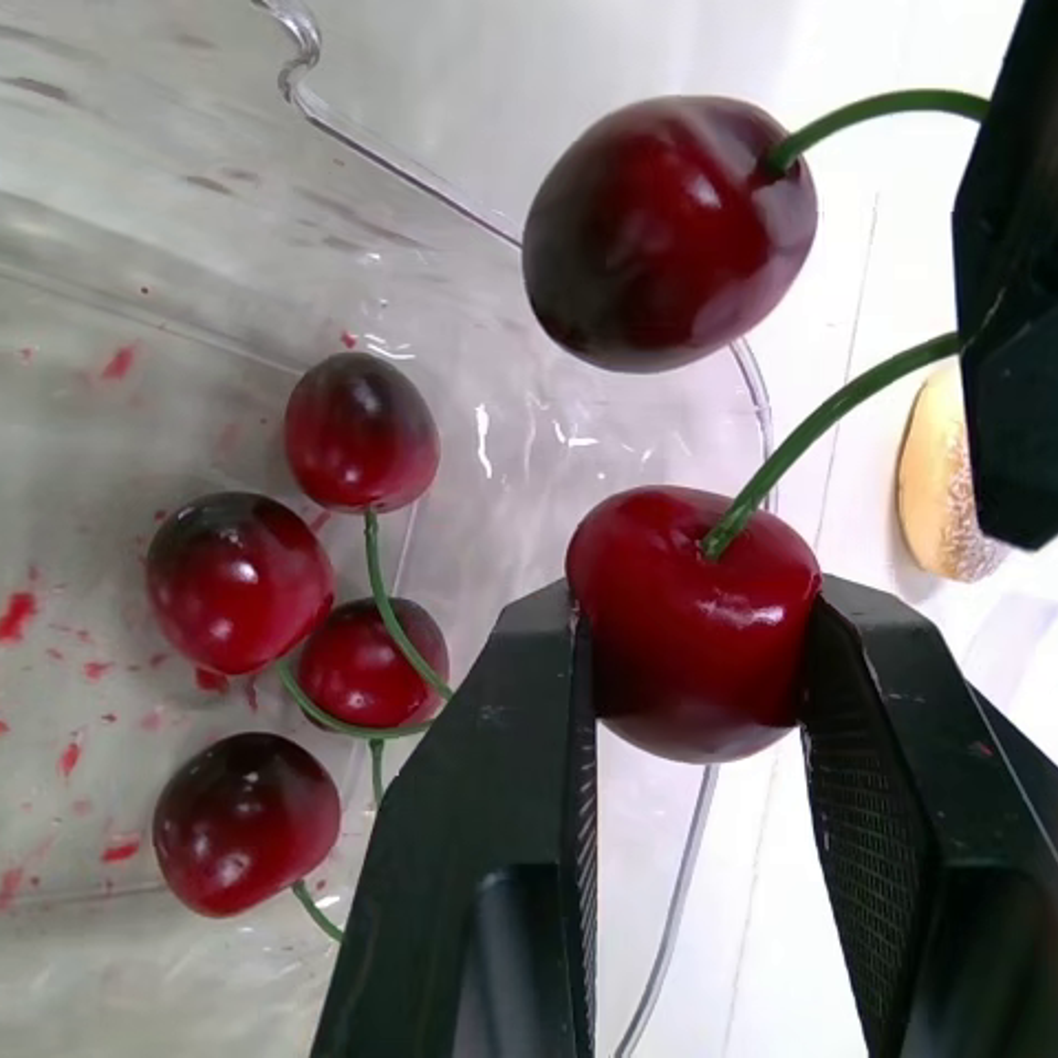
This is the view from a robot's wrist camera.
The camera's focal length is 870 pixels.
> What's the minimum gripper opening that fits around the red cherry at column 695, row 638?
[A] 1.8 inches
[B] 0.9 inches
B
